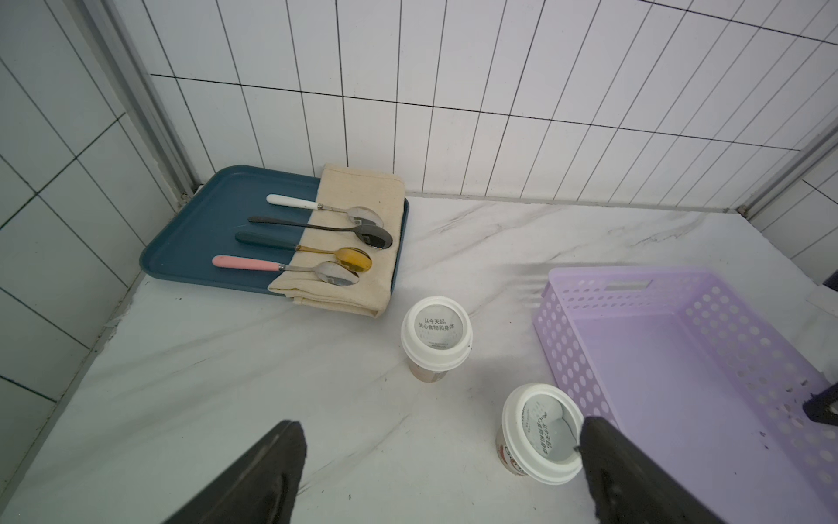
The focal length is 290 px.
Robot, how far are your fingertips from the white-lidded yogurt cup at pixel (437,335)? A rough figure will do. Around 0.20 m
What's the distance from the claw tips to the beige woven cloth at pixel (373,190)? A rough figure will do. Around 0.42 m
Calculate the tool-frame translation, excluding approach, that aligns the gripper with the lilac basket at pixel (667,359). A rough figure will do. Right: 0.32 m, then down: 0.20 m
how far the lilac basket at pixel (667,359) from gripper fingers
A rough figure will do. Around 0.44 m
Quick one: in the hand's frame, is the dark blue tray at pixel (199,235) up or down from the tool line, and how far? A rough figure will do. Down: 0.06 m
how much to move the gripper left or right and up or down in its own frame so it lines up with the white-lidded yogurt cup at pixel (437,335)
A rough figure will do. Right: 0.01 m, then down: 0.10 m
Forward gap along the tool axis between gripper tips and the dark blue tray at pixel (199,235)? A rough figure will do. Around 0.31 m
